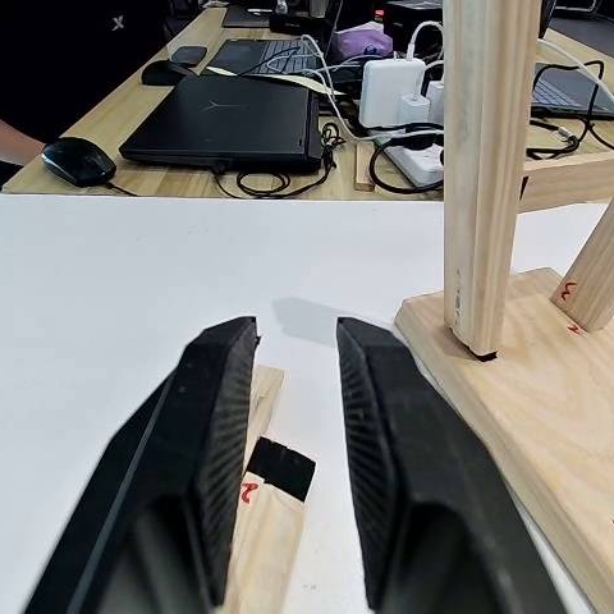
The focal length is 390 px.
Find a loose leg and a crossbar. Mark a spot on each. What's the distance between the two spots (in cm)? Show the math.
Loose leg: at (276, 525), depth ~ 19.0 cm
Crossbar: at (590, 174), depth ~ 20.6 cm
Offset in the image plane ~ 24.3 cm
Depth offset = 20.6 - 19.0 = 1.6 cm
Total distance = sqrt(offset in the image plane**2 + depth offset**2) = sqrt(24.3**2 + 1.6**2) = 24.4 cm
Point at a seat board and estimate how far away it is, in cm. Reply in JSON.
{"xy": [532, 383], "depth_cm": 24.1}
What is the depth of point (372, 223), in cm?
41.3
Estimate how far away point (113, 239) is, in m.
0.387
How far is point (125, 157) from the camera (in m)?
0.506
